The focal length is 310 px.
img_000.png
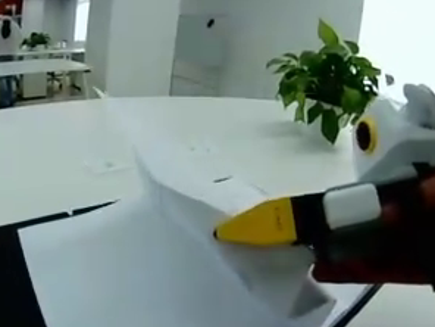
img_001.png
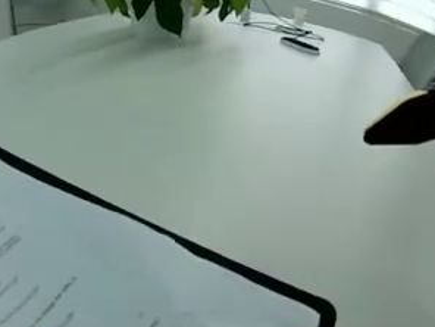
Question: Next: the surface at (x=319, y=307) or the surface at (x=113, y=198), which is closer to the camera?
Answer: surface at (x=319, y=307)

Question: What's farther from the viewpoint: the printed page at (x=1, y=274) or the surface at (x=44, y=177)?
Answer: surface at (x=44, y=177)

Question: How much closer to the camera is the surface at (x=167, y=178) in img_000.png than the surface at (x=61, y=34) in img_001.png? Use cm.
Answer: 24.9

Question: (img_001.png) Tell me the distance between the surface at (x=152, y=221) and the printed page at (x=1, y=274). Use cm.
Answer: 9.6

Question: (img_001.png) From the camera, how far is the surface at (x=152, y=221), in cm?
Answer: 18.6

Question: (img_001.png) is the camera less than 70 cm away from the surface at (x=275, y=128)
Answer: yes

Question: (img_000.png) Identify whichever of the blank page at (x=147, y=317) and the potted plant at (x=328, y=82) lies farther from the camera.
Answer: potted plant

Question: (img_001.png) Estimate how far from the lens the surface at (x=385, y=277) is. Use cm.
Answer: 16.7

